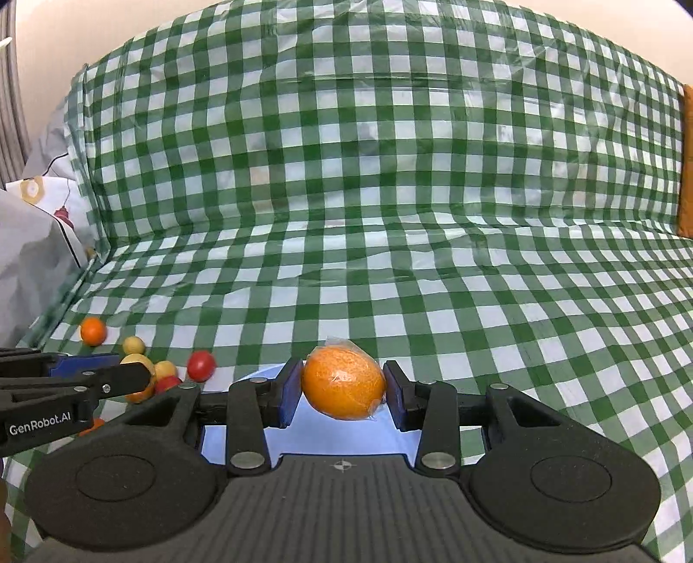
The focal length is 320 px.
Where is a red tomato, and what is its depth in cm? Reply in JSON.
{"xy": [200, 364], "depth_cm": 31.1}
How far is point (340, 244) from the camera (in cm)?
48.2
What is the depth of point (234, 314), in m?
0.385
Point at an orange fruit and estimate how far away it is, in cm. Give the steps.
Location: (342, 383)
Endpoints: (304, 368), (381, 399)
Span in the image = √((381 - 304)² + (399 - 368)²) = 83 px
Physical span ≈ 3.4 cm
Depth = focal length · physical span / span in the image = 320 · 3.4 / 83 = 13.1 cm
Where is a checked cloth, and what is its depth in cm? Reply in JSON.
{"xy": [448, 186], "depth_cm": 53.1}
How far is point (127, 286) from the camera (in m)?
0.434
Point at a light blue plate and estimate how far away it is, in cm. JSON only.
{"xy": [314, 432], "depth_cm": 24.6}
